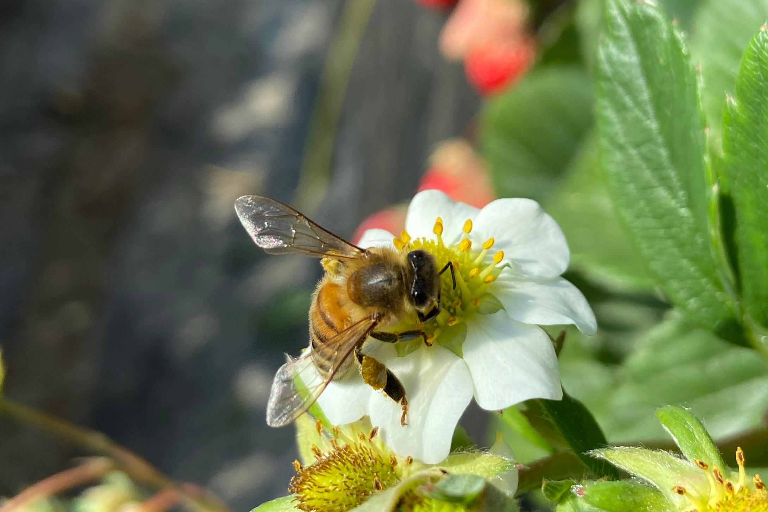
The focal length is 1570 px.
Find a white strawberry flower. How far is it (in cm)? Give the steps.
Location: (469, 321)
Edges: (390, 446), (543, 210)
Span in the image = √((543 - 390)² + (446 - 210)²) = 281 px
Actual span ≈ 1.7 cm
Depth = focal length · actual span / span in the image = 1570 · 1.7 / 281 = 9.5 cm
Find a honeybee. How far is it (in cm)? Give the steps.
Location: (344, 302)
Edges: (276, 200), (404, 424)
Span in the image = √((404 - 276)² + (424 - 200)²) = 258 px
Actual span ≈ 1.7 cm
Depth = focal length · actual span / span in the image = 1570 · 1.7 / 258 = 10.3 cm
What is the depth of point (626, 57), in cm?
10.5
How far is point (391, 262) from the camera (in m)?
0.107
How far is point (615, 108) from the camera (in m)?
0.105
